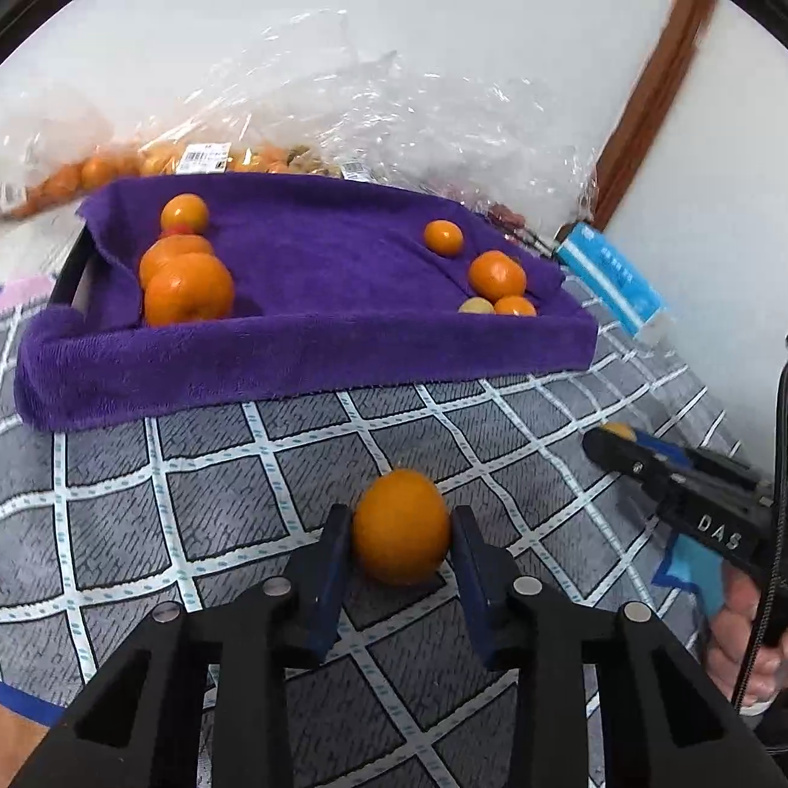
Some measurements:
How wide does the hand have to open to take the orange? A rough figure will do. 0.03 metres
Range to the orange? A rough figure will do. 0.10 metres
